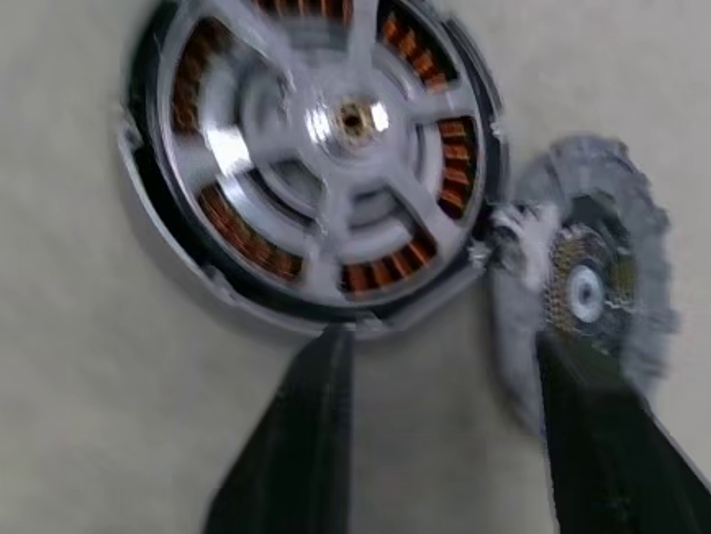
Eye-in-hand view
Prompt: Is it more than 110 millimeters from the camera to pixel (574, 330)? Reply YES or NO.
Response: YES

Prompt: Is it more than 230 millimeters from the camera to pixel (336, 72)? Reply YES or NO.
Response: NO

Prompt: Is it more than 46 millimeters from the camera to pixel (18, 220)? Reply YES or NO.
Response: YES

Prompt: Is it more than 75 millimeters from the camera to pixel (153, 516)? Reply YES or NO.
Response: YES

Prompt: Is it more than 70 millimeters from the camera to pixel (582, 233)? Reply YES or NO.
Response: YES

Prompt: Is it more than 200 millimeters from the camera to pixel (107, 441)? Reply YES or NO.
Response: NO

